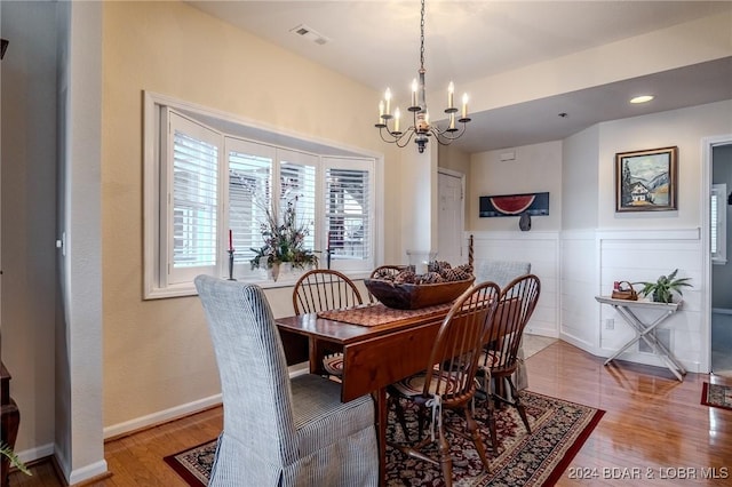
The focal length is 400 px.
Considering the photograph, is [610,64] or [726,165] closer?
[610,64]

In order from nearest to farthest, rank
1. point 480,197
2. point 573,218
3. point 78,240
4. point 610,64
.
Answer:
point 78,240
point 610,64
point 573,218
point 480,197

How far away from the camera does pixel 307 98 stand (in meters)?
3.47

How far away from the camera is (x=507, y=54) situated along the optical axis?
10.8ft

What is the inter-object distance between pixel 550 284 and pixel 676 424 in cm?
255

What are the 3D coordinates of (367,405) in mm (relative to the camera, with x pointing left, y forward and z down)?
(-7, 1691, 686)

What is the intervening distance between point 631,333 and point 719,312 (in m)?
3.71

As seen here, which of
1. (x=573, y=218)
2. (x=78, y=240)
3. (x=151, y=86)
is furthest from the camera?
(x=573, y=218)

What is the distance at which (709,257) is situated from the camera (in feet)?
11.8

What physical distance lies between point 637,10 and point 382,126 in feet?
6.29

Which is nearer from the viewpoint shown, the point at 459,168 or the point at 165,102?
the point at 165,102

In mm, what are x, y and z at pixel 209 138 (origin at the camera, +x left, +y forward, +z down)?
(1133, 2896, -759)

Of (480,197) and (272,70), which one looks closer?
(272,70)

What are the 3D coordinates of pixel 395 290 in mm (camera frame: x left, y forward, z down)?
(-152, 2080, 247)

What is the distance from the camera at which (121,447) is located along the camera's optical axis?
2.24 metres

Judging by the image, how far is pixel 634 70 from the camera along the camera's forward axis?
9.89 feet

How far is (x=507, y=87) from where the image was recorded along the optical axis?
367 centimetres

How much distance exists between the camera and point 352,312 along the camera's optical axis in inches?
82.4

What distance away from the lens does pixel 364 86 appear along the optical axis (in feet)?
13.1

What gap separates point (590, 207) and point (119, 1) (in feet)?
14.8

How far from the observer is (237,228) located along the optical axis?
313 cm

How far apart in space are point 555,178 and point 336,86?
3.00m

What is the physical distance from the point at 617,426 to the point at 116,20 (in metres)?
3.92
